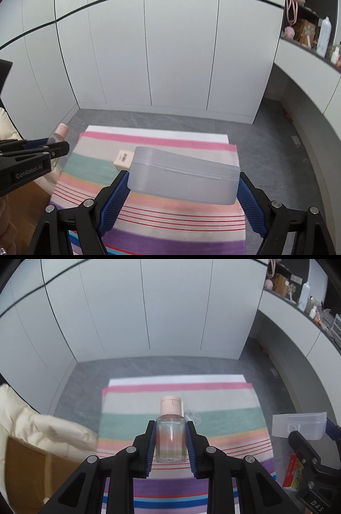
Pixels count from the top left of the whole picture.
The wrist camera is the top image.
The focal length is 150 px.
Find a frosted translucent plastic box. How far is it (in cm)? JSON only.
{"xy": [185, 176], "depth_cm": 9.6}
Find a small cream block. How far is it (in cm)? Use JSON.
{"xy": [124, 160], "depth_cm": 37.5}
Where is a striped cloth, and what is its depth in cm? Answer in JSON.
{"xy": [156, 222], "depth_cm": 30.5}
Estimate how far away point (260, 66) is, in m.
0.88
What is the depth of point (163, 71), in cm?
103.4
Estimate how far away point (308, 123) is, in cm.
105.6
